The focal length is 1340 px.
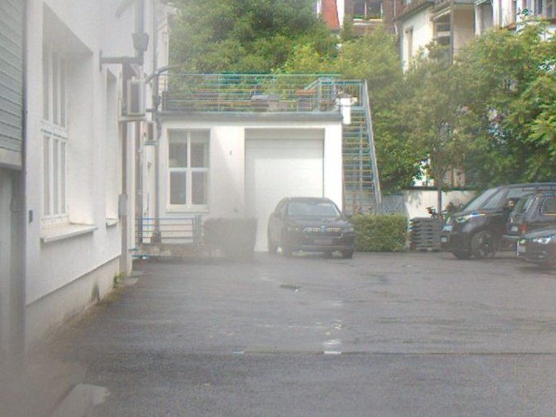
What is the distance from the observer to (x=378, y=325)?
1548 centimetres

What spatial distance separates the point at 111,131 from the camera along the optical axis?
2070cm

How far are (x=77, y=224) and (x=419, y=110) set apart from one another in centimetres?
3118

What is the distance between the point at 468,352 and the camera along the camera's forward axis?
12290 millimetres

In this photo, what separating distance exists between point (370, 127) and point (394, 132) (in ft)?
14.7

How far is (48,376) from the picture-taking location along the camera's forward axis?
11.3 m

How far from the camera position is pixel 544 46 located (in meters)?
47.6

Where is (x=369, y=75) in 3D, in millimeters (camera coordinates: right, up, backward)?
(3527, 4931, -52260)

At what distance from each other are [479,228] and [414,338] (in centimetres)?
2220

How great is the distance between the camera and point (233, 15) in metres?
71.4

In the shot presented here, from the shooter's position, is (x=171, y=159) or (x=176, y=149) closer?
(x=171, y=159)

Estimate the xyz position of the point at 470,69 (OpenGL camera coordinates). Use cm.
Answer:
(703, 484, -4934)

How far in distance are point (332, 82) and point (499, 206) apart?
15.2 metres

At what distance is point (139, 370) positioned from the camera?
1155 centimetres

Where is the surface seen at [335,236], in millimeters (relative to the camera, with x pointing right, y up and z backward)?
(1468, -677, -34129)

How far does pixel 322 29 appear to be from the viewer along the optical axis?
71428 millimetres

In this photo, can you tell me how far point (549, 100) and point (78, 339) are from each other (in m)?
35.5

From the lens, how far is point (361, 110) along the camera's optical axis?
162 ft

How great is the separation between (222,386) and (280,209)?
30.9 m
